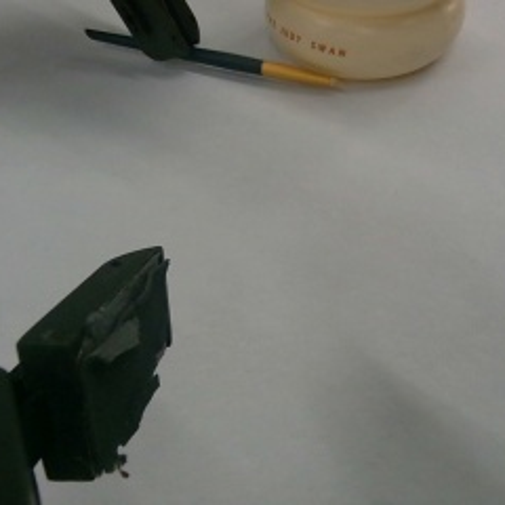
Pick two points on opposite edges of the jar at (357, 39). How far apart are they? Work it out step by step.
True size: about 8.9 cm
Edges: (272, 39), (453, 39)
Size in pixels = 453 - 272 = 181 px
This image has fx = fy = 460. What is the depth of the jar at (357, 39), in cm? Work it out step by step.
Distance from the camera = focal length * true size / size in pixels = 460 * 8.9 / 181 = 22.6 cm
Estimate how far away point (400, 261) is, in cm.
16.6
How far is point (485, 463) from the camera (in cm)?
12.6
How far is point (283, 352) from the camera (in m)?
0.148
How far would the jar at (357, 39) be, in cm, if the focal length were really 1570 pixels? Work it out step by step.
Distance from the camera = focal length * true size / size in pixels = 1570 * 8.9 / 181 = 77.2 cm
